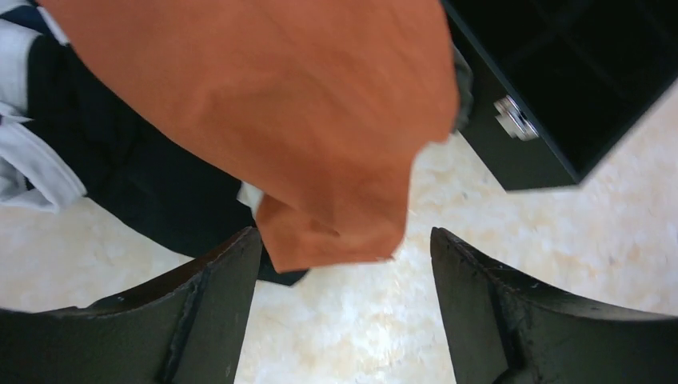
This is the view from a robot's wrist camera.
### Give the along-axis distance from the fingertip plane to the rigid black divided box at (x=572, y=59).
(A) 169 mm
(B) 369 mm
(A) 169 mm

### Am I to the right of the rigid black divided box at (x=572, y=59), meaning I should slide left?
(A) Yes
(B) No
(B) No

